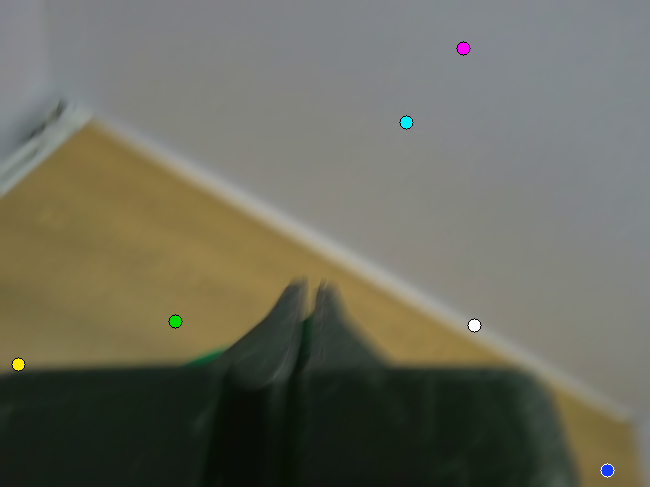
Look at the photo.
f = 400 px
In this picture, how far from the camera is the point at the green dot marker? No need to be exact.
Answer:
468 mm
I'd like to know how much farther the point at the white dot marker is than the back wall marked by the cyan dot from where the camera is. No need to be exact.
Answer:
254 mm
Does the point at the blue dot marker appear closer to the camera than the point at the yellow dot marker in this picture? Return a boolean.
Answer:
true
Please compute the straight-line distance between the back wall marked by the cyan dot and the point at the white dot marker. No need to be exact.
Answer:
408 mm
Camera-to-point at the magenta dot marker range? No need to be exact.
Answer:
361 mm
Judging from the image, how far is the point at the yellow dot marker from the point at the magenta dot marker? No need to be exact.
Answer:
516 mm
